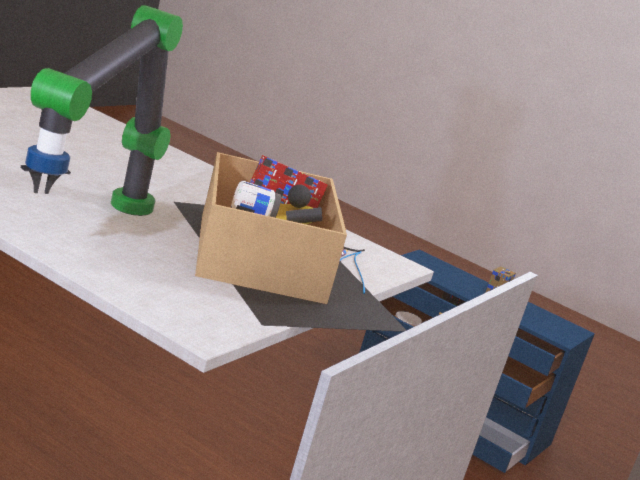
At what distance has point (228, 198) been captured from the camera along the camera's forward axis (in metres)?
2.560

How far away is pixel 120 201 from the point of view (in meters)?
2.440

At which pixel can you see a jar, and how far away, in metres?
[256, 199], 2.287 metres

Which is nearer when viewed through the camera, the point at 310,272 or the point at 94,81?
the point at 94,81

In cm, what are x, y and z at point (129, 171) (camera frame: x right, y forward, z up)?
(-46.1, 243.9, 16.6)

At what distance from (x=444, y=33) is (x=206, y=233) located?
3.806 metres

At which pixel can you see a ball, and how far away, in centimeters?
(299, 196), 241.3 centimeters

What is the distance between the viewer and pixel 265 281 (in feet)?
7.292

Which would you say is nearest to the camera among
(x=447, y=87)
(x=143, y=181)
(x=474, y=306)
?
(x=474, y=306)

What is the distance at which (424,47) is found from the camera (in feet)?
18.895

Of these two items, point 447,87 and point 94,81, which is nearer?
point 94,81

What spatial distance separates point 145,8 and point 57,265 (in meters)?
0.620

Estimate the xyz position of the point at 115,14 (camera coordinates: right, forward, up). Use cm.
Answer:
(-132.9, 655.2, 146.5)

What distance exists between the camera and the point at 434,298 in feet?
12.403

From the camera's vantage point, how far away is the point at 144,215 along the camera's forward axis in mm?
2468

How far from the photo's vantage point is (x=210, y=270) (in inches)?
86.79

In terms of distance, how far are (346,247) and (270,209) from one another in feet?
1.234

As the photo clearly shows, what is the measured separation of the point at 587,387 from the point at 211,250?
286.5 cm

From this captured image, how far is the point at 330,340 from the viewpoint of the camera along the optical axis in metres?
4.330
